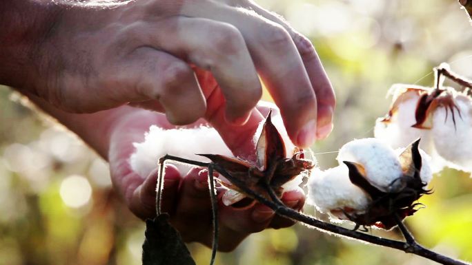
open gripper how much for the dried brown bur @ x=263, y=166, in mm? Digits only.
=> 45
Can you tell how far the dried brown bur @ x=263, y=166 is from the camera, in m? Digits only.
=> 0.539
